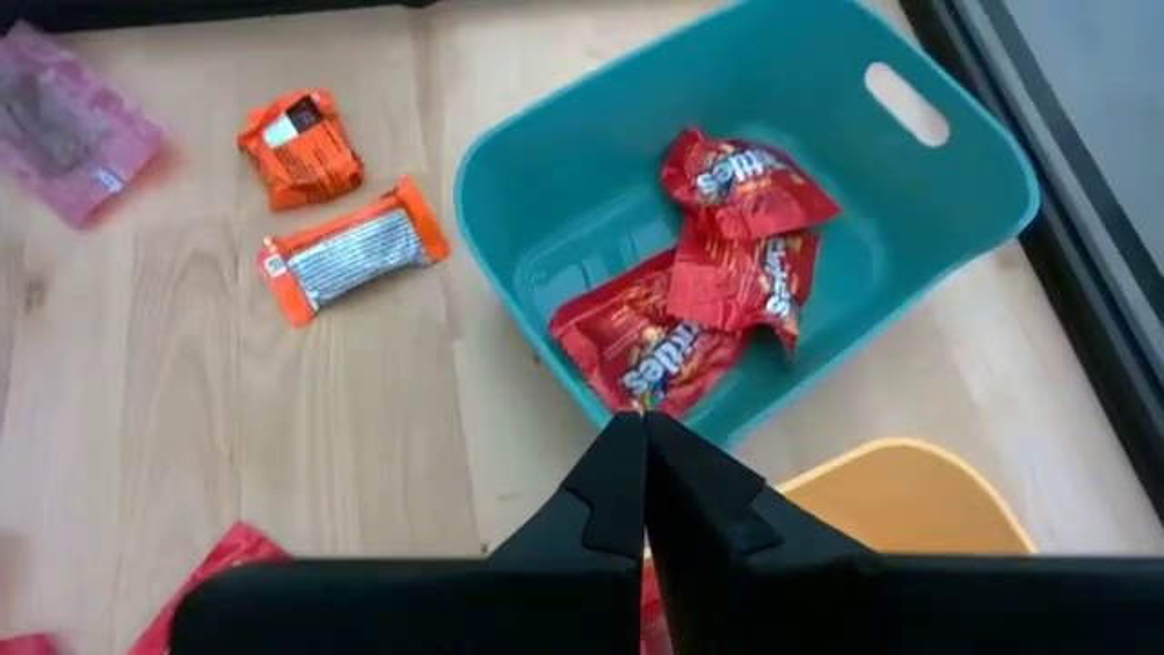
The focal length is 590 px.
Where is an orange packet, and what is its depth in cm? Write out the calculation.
Location: (293, 139)
Edges: (259, 169), (342, 132)
Span in pixels = √((342 - 259)² + (169 - 132)²) = 91 px
Actual span ≈ 4.3 cm
Distance from the camera = focal length · actual span / span in pixels = 590 · 4.3 / 91 = 27.9 cm
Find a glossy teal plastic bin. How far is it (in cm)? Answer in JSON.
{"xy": [753, 75], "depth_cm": 28.9}
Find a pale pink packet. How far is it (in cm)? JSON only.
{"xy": [79, 137], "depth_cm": 28.7}
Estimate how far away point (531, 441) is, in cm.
25.8
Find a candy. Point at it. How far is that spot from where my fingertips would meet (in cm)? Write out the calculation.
Where the fingertips would meet: at (642, 432), depth ≈ 10.9 cm
Candy: at (652, 357), depth ≈ 25.7 cm
Ahead = object depth - fingertip depth = 25.7 - 10.9 = 14.8 cm
Right of the fingertips ≈ 1.9 cm
Down from the fingertips ≈ -0.7 cm
Distance = √(ahead² + right² + down²) = √(14.8² + 1.9² + (-0.7)²) = 14.9 cm
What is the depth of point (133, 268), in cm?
27.3
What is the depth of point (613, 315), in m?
0.264
